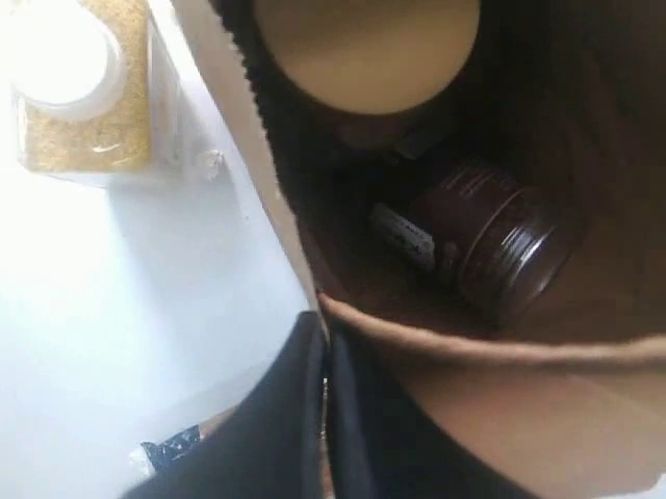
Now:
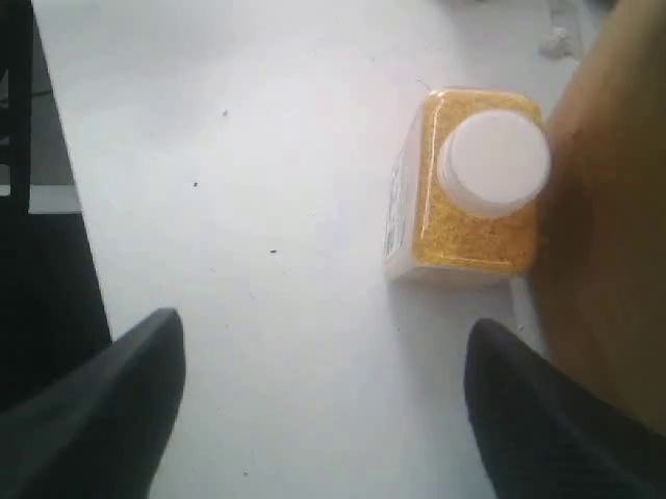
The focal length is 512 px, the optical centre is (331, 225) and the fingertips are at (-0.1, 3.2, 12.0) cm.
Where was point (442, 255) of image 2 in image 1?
[54, 161]
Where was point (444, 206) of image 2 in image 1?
[39, 117]
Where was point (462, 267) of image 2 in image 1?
[76, 172]
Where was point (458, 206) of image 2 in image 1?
[48, 114]
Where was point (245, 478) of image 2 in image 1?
out of view
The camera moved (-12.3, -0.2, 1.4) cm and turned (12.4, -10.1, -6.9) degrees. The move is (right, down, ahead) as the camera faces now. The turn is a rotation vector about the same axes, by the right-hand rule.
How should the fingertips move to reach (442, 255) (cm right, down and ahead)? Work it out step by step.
Match in image 1: (54, 161)
Lens distortion: small
Without the rotation = (54, 161) rotated by (-12.4, 10.1, 6.9) degrees = (166, 248)
Parallax in x = 166 - 442 = -276 px
Pixels from centre = 166 - 331 = -165 px
Depth = (focal length * move right - pixels from centre * move ahead) / parallax = (512 * (-12.3) - (-165) * 1.4) / (-276) = (-6297.6 - (-231)) / (-276) = -6066.6 / (-276) = 22.0 cm
Right of the camera = (x - centre x) * depth / focal length = (442 - 331) * 22.0 / 512 = 4.8 cm
Down from the camera = (y - centre y) * depth / focal length = (255 - 225) * 22.0 / 512 = 1.3 cm
From the fingertips = (right, down, depth) - fingertips = (4.8, 1.3, 22.0) - (-0.1, 3.2, 12.0) = (4.9, -1.9, 10.0) cm
Is that point where the fingertips would close? no
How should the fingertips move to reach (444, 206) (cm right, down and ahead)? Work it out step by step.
Match in image 1: (39, 117)
Lens distortion: small
Without the rotation = (39, 117) rotated by (-12.4, 10.1, 6.9) degrees = (161, 208)
Parallax in x = 161 - 444 = -283 px
Pixels from centre = 161 - 331 = -170 px
Depth = (focal length * move right - pixels from centre * move ahead) / parallax = (512 * (-12.3) - (-170) * 1.4) / (-283) = (-6297.6 - (-238)) / (-283) = -6059.6 / (-283) = 21.4 cm
Right of the camera = (x - centre x) * depth / focal length = (444 - 331) * 21.4 / 512 = 4.7 cm
Down from the camera = (y - centre y) * depth / focal length = (206 - 225) * 21.4 / 512 = -0.8 cm
From the fingertips = (right, down, depth) - fingertips = (4.7, -0.8, 21.4) - (-0.1, 3.2, 12.0) = (4.8, -4.0, 9.4) cm
Is that point where the fingertips would close? no
